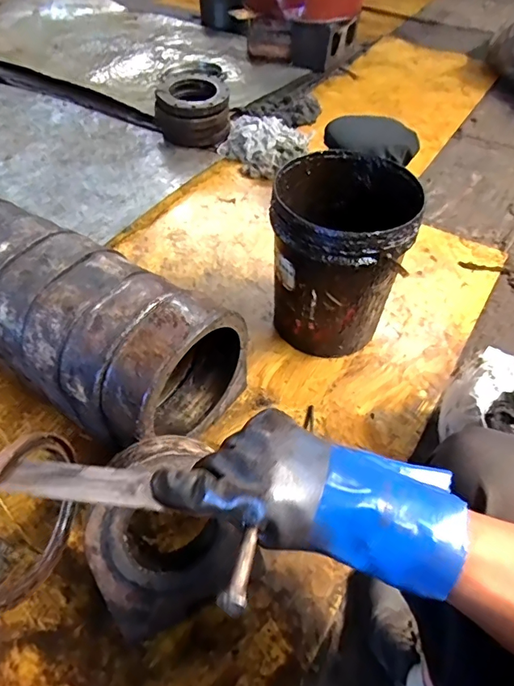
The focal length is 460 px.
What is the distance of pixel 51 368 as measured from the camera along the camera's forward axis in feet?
2.596

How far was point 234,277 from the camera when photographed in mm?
1289

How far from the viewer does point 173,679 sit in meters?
0.705

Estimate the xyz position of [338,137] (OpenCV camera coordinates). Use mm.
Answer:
(243, -608, 1351)

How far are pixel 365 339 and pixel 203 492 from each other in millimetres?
820

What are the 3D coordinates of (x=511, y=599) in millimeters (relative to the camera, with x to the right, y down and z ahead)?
(176, 177, 315)

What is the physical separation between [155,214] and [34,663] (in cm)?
116.8

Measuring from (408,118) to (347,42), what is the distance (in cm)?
55.8

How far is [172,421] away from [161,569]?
0.305 m

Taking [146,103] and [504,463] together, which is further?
[146,103]

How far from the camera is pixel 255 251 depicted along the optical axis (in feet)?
4.420

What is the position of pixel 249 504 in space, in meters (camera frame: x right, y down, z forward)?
(-0.005, 0.115, 0.325)

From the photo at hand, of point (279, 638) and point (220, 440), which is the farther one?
point (220, 440)

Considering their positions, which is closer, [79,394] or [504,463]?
[504,463]

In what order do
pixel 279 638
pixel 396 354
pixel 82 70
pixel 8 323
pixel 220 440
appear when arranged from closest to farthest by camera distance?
pixel 279 638, pixel 8 323, pixel 220 440, pixel 396 354, pixel 82 70

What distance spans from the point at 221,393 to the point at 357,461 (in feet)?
1.969

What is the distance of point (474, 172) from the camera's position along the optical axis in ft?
5.507

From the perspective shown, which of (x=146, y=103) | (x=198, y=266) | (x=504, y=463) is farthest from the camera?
(x=146, y=103)

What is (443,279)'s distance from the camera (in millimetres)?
1279

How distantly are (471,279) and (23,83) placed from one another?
6.825 ft

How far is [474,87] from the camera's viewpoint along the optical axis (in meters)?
2.117

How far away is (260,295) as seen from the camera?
1239 millimetres

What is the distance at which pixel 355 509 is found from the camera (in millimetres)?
333
